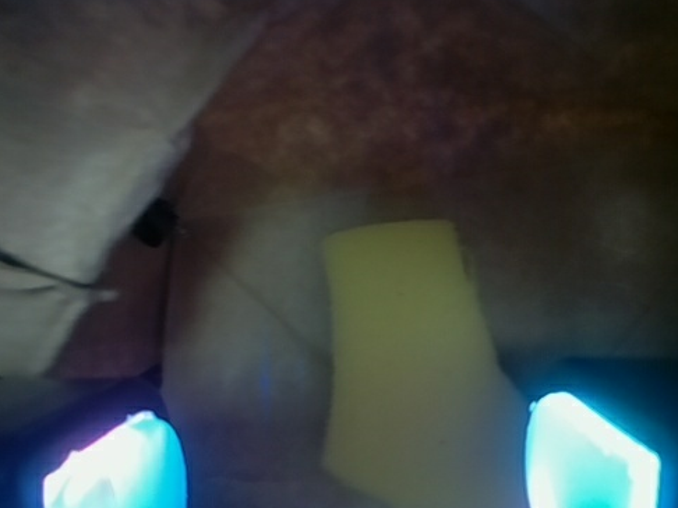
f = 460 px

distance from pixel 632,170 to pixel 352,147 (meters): 0.056
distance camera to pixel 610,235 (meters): 0.089
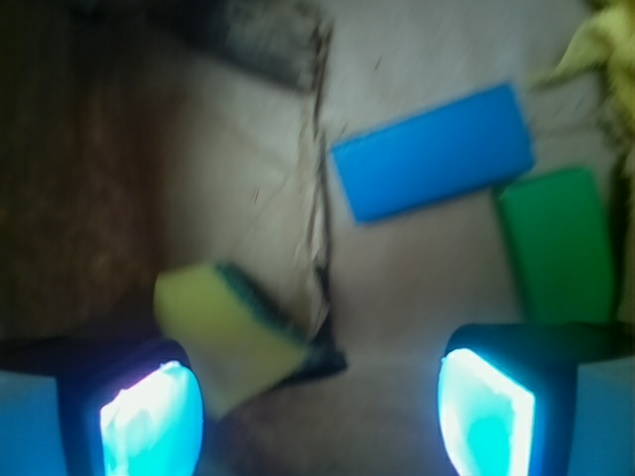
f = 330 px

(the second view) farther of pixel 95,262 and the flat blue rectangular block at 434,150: pixel 95,262
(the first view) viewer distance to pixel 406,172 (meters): 0.099
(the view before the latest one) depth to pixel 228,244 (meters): 0.105
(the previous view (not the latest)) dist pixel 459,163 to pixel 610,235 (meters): 0.032
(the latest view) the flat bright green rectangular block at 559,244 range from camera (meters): 0.107
